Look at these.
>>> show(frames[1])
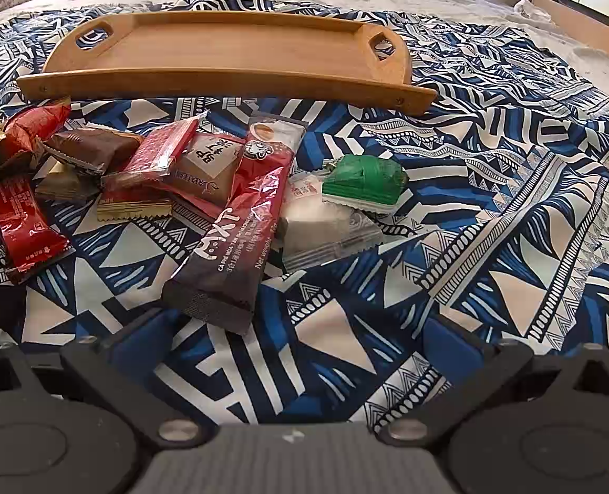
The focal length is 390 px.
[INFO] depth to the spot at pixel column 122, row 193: 189 millimeters.
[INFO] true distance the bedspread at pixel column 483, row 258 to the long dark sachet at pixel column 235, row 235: 115 millimeters.
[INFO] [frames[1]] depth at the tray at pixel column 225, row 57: 361 millimeters.
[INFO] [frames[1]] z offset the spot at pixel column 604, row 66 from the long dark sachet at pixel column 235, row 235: 504 millimeters.
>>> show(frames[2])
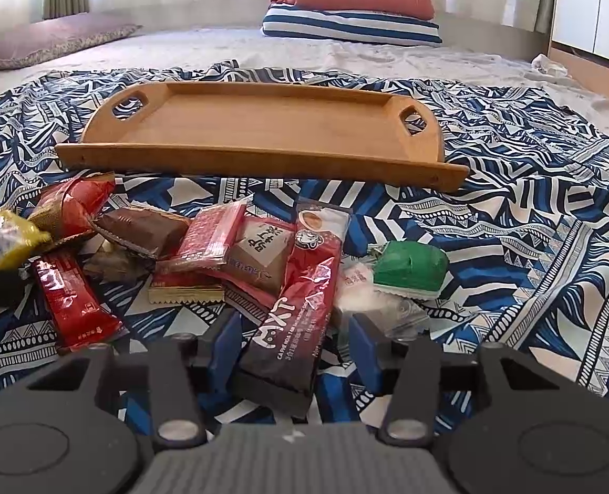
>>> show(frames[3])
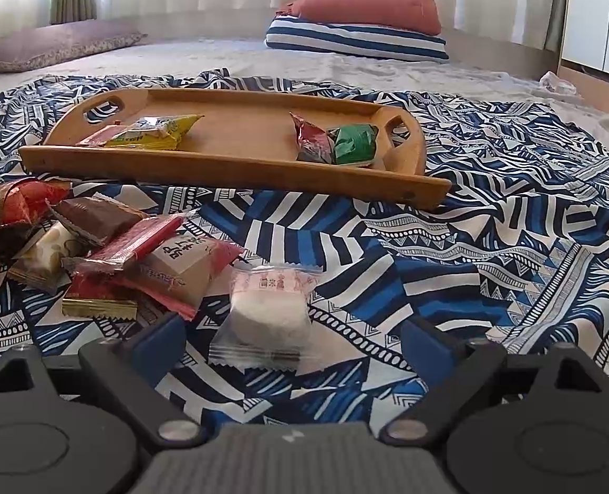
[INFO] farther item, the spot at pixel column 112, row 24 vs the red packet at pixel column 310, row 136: The spot at pixel column 112, row 24.
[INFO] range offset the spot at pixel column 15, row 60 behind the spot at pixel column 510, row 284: 773 millimeters.
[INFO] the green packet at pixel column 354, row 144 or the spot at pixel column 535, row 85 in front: The green packet at pixel column 354, row 144.
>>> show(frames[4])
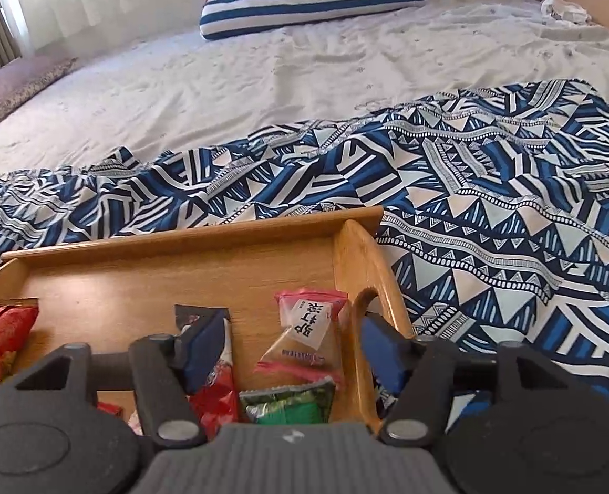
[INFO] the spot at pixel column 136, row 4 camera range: 1190 millimeters.
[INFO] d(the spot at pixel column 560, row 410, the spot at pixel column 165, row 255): 303 millimeters.
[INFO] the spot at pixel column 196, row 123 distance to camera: 536 millimeters.
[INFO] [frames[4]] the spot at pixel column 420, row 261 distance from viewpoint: 279 millimeters.
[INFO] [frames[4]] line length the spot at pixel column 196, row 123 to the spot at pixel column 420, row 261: 401 millimeters.
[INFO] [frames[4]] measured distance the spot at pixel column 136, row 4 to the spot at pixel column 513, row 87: 1377 millimeters.
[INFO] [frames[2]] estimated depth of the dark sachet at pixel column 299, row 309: 179 millimeters.
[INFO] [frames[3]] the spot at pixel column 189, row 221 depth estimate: 250 millimeters.
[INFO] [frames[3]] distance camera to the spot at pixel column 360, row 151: 329 millimeters.
